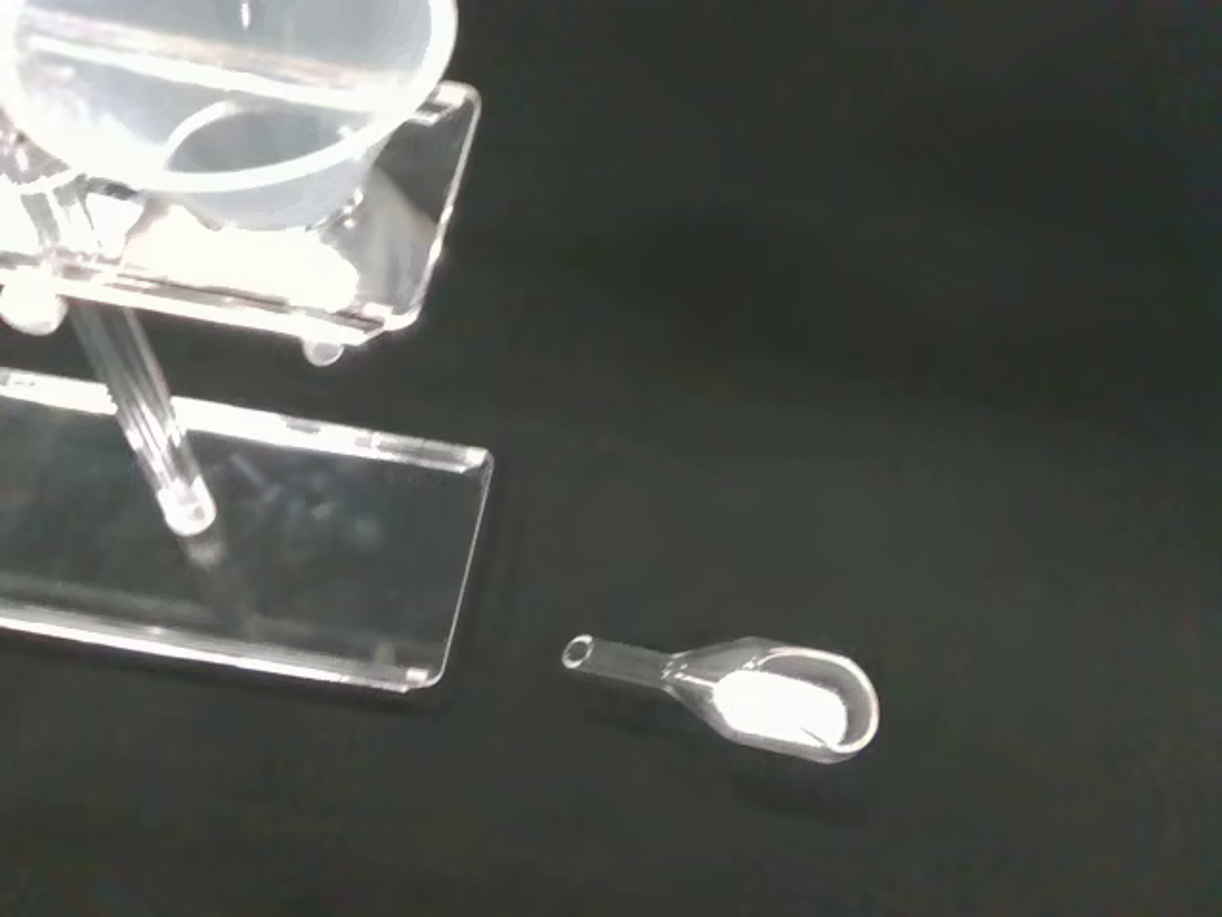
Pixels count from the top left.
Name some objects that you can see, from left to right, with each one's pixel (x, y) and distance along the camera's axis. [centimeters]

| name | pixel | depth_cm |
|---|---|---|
| clear glass tube | [113, 341] | 32.7 |
| clear acrylic stand | [136, 518] | 41.7 |
| clear plastic funnel | [249, 113] | 26.9 |
| clear glass scoop | [816, 705] | 39.7 |

